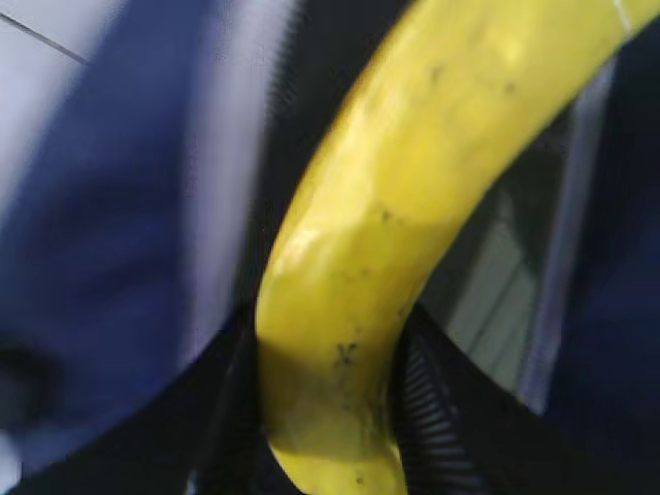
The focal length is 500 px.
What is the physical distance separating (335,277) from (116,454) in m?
0.04

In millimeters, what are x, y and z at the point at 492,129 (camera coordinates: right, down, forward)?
(24, -15, 77)

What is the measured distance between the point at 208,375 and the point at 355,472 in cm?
3.8

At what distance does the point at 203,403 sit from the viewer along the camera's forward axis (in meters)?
0.08

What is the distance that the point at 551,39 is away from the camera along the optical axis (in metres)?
0.07

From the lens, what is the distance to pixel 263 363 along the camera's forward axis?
95 millimetres

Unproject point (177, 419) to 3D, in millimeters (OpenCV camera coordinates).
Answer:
(-22, 27, 73)

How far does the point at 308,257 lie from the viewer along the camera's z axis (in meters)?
0.08

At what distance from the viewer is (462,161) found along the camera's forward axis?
3.09 inches

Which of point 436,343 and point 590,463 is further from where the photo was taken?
point 436,343

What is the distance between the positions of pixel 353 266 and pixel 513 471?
0.123 ft

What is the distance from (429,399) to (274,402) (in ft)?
0.10

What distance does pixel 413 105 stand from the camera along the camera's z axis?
7.5cm

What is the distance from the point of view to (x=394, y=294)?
0.290ft

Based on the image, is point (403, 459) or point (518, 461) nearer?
point (518, 461)

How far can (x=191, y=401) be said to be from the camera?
78mm

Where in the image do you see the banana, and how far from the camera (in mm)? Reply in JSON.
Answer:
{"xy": [413, 186], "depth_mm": 79}

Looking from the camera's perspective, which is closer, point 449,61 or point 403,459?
point 449,61
